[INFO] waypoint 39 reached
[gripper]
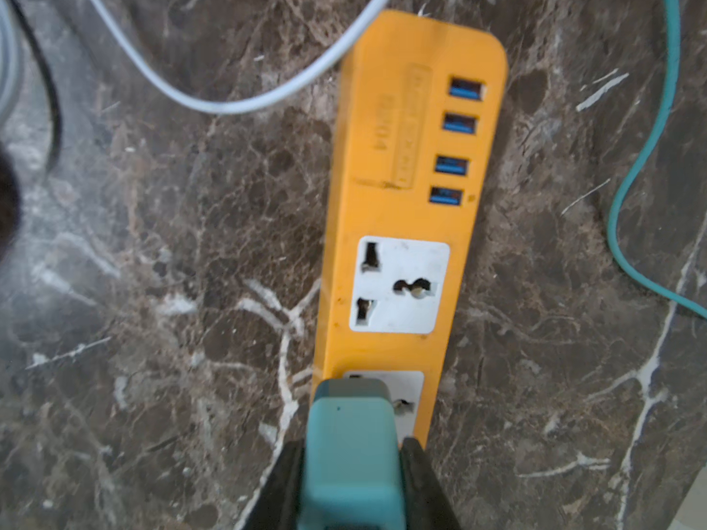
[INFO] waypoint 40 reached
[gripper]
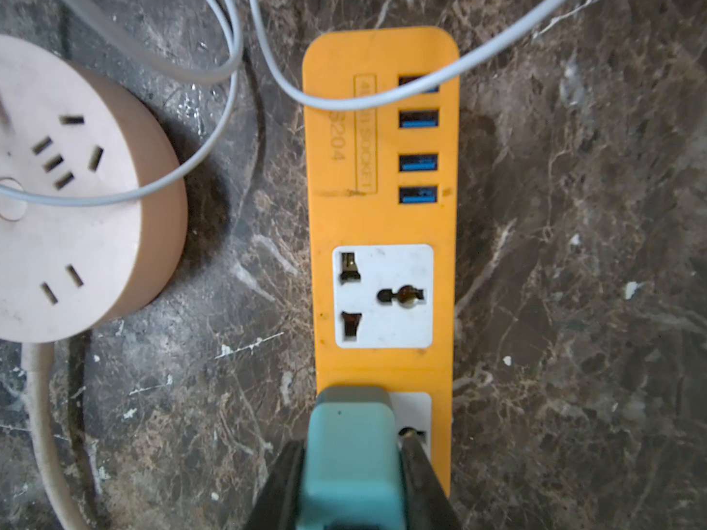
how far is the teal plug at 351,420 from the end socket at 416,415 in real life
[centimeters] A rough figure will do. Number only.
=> 3
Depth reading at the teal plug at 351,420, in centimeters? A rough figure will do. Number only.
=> 9
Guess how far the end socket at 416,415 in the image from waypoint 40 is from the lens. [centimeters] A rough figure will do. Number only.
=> 11
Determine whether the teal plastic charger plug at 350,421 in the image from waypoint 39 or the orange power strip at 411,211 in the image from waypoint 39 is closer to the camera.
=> teal plastic charger plug
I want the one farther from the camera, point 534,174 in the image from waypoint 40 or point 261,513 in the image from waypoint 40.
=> point 534,174 in the image from waypoint 40
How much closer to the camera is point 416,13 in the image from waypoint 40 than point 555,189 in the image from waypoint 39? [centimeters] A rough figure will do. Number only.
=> 3
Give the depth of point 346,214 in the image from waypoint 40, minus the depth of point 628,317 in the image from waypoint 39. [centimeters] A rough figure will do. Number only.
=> -8
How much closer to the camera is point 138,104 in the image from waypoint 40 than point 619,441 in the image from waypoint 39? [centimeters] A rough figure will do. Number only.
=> 8
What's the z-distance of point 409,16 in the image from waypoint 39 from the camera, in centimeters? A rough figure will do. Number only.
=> 10
